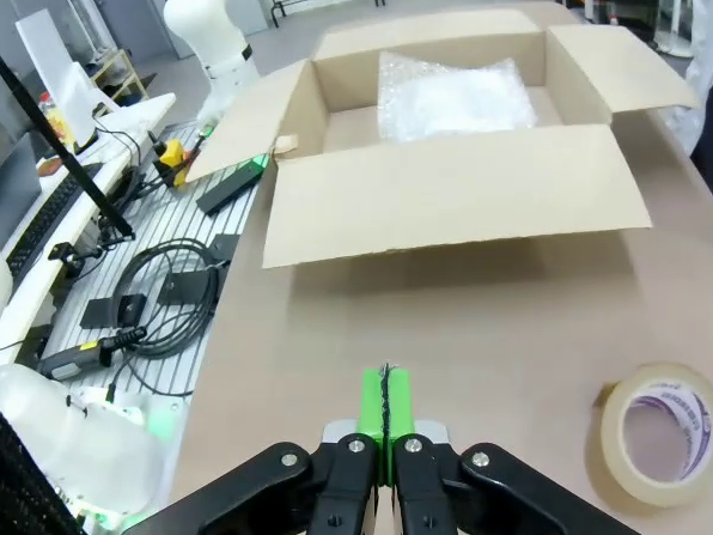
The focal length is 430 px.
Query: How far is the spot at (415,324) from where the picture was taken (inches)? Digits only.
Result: 15.5
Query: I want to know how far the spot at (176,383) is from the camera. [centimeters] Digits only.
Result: 59.5
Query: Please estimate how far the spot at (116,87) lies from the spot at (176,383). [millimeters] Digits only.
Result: 3250
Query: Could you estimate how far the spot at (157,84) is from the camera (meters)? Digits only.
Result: 3.705
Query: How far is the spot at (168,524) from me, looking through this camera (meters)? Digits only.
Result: 0.072
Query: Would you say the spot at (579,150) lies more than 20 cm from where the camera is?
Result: yes
